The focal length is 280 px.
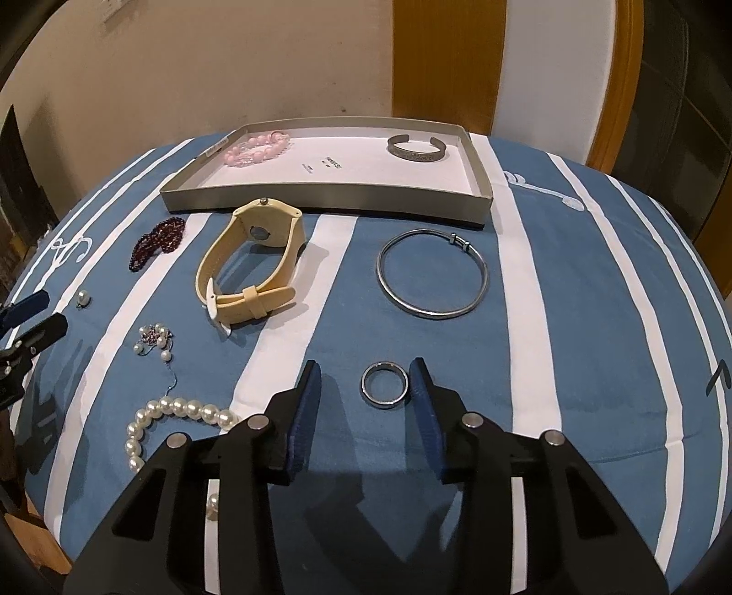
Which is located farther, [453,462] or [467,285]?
[467,285]

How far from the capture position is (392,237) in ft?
0.630

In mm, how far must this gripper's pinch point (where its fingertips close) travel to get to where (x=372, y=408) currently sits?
16

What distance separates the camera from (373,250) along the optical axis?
18.4 centimetres

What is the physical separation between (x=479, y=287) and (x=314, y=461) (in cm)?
13.3

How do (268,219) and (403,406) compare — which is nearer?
(403,406)

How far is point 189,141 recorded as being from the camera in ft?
1.343

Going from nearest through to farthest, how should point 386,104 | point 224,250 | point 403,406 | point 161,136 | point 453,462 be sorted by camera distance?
point 453,462
point 403,406
point 224,250
point 386,104
point 161,136

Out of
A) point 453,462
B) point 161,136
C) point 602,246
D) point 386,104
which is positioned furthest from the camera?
point 161,136

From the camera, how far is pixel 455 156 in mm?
286

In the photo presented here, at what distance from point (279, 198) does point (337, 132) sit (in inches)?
7.33

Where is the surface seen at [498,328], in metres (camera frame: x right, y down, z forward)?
(0.074, 0.017, 0.145)

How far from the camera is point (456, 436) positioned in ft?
0.230

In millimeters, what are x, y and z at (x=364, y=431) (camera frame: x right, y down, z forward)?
(-1, 58, 113)

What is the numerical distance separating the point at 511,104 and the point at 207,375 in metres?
0.510

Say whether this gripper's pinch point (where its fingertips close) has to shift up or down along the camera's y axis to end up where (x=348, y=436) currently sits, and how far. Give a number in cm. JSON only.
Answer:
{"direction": "down", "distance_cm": 2.4}

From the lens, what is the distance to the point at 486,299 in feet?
0.517

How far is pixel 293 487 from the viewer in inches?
3.80

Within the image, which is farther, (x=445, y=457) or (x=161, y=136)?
(x=161, y=136)

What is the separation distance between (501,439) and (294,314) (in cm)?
12.1

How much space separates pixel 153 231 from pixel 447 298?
25.9cm

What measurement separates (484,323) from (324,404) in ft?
0.312

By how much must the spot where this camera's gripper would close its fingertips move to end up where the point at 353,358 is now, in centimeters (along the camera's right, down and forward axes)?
(-0.7, -0.7, 0.7)

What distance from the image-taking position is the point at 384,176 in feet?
0.818

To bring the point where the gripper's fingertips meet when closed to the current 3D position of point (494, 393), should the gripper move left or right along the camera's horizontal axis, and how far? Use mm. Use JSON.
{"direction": "right", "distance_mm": 61}

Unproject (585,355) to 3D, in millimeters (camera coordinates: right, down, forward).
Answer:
(132, 35, 129)

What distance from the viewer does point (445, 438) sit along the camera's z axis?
69 mm
